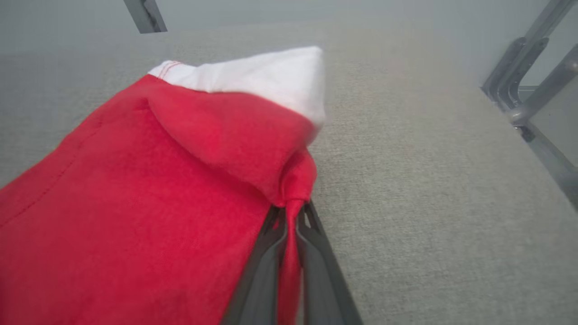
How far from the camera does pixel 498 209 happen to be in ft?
0.465

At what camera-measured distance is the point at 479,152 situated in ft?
0.557

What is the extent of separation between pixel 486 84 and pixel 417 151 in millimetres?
794

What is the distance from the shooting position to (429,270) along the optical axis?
0.123 m

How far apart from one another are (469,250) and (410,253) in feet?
0.116

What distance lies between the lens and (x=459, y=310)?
111mm

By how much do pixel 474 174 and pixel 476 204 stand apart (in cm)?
2.7

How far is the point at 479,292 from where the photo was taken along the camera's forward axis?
0.378 ft

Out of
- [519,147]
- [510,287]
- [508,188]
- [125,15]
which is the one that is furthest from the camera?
[125,15]

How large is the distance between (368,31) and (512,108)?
666mm

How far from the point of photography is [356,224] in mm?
139

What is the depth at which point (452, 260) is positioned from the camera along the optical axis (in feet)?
0.410

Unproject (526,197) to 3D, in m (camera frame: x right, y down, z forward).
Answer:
(0.166, 0.011, 0.147)

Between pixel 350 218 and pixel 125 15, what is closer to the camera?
pixel 350 218

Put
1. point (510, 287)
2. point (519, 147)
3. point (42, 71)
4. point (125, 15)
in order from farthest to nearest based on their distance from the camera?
point (125, 15)
point (42, 71)
point (519, 147)
point (510, 287)

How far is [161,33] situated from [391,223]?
1.247ft

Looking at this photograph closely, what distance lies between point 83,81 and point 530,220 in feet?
1.361

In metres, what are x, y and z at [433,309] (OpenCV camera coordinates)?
(0.076, 0.067, 0.112)

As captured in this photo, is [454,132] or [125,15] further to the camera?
[125,15]

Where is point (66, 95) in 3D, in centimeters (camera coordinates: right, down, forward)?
(-22.6, -8.8, 21.9)

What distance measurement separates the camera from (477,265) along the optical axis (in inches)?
4.84

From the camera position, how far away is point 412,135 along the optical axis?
0.179m

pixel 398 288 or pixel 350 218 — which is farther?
pixel 350 218
